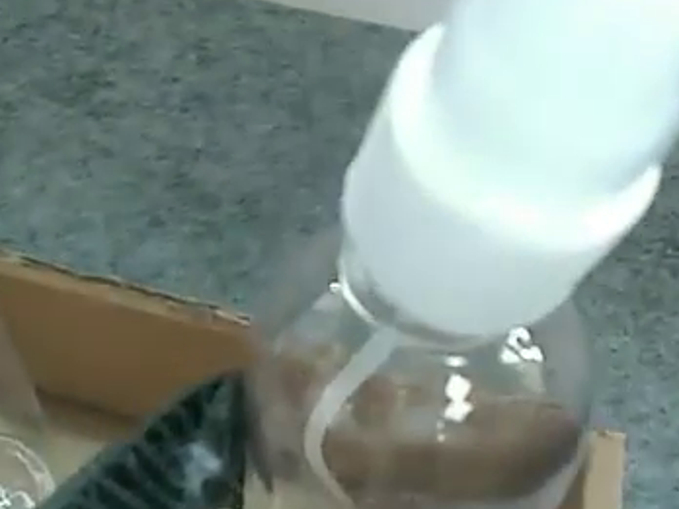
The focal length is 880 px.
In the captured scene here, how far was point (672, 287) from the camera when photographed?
0.222 meters

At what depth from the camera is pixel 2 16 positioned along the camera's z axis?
29.0 cm

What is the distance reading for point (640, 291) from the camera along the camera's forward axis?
0.728 feet

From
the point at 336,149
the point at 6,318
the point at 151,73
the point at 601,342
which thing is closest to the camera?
the point at 6,318

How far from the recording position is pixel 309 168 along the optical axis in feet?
0.810

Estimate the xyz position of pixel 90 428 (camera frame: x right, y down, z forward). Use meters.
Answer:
(-0.053, 0.037, 0.190)

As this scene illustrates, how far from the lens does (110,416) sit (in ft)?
0.629

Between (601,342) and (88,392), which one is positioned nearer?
(88,392)

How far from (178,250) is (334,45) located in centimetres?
9.8

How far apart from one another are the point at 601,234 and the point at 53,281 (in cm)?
12.6

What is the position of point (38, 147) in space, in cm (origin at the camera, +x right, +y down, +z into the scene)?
(-8.5, -3.1, 25.0)

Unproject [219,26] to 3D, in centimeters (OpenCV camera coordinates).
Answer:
(-4.0, -7.6, 29.0)

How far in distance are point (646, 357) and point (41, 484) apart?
5.41 inches

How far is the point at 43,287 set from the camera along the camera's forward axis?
169 millimetres

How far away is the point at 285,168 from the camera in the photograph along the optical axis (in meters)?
0.247

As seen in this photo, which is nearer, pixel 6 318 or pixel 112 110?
pixel 6 318

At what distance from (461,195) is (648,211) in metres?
0.189

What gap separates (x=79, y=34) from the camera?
28.5cm

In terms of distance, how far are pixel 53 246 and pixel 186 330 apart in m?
0.077

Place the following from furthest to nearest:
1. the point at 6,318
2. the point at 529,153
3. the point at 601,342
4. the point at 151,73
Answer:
the point at 151,73
the point at 601,342
the point at 6,318
the point at 529,153

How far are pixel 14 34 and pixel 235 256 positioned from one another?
121mm

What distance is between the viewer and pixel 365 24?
0.292 meters

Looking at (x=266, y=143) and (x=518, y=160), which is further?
(x=266, y=143)
